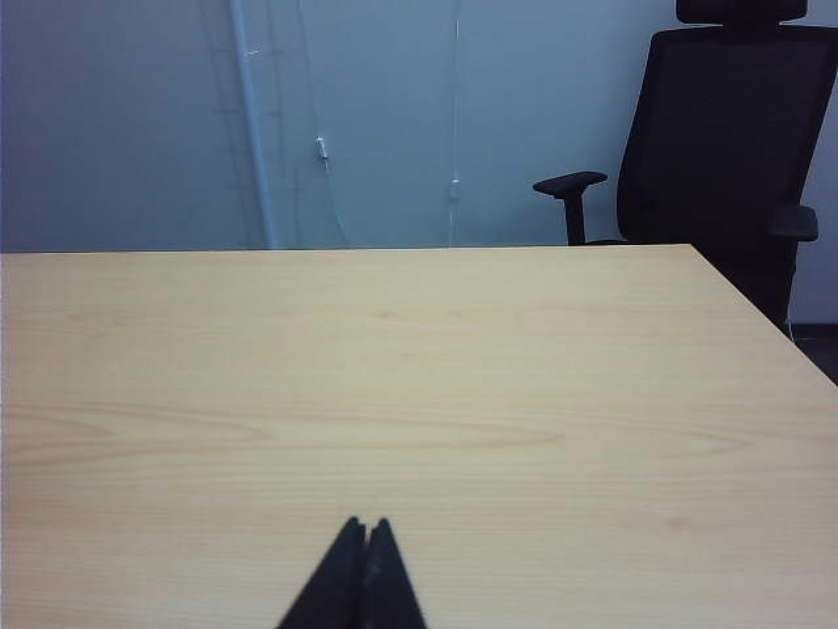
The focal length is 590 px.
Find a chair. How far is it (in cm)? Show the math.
Position in the image: (727, 146)
Opposite edges: (628, 145), (809, 166)
Span in pixels = √((809 - 628)² + (166 - 145)²) = 182 px
Real span ≈ 43.9 cm
Distance from the camera = focal length × real span / span in pixels = 590 × 43.9 / 182 = 142.3 cm
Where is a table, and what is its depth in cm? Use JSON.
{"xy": [394, 395], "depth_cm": 44.1}
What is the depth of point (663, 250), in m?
0.702
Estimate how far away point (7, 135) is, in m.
1.847
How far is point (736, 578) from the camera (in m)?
0.286
